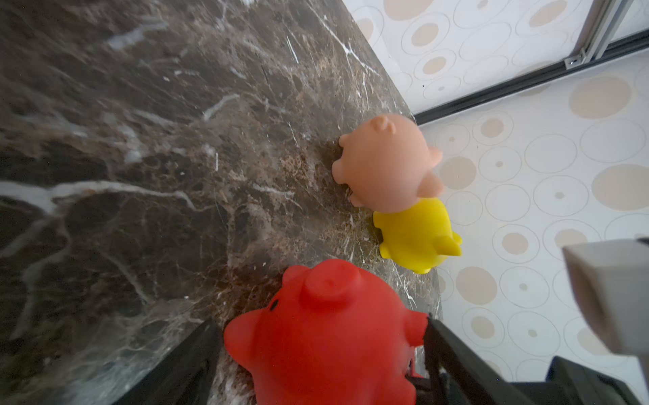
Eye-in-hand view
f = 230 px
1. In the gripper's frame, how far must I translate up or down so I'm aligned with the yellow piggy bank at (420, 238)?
down 9.7 centimeters
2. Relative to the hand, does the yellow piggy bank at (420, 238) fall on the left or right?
right
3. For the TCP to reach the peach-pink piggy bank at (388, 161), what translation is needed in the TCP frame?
right 7.2 centimeters, up 1.6 centimeters, forward 17.2 centimeters
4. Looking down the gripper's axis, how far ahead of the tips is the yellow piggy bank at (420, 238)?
19.9 centimeters
